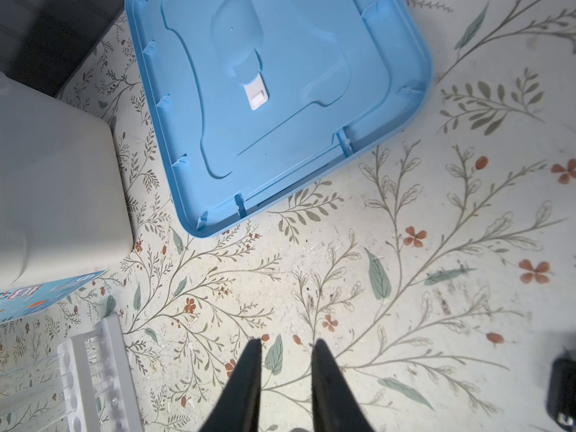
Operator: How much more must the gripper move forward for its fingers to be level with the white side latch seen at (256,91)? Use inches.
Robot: 7.3 in in the pointing direction.
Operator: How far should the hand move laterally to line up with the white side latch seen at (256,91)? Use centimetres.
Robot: Around 2.4 cm to the left.
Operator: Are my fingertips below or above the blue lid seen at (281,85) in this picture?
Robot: The fingertips appear below the blue lid seen at (281,85) in the picture.
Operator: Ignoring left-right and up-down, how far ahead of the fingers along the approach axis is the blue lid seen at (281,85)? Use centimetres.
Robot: Roughly 17.6 cm.
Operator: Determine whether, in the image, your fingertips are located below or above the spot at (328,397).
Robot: The fingertips appear above the spot at (328,397) in the image.
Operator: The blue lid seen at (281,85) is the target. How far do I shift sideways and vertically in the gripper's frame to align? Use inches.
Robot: It's 0.1 in to the left and 3.3 in up.
